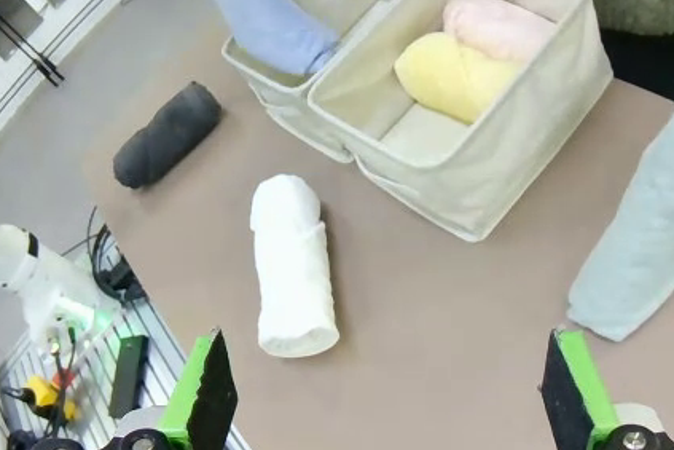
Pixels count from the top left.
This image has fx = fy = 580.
What's the actual width across the white roll at [290, 243]? (Unit: centimeters) A rough figure will do. Number only.
Answer: 8
Let me check the distance from the yellow roll at [450, 78] to the pink towel at [504, 31]. (Unit: centimeters) A rough figure will do. Number only.
Answer: 9
